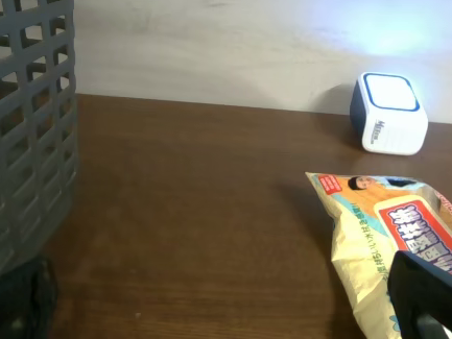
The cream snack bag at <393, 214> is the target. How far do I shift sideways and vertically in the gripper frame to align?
The gripper should go 15.5 centimetres to the right and 11.7 centimetres down.
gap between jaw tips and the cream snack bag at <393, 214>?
Close to 26.8 centimetres.
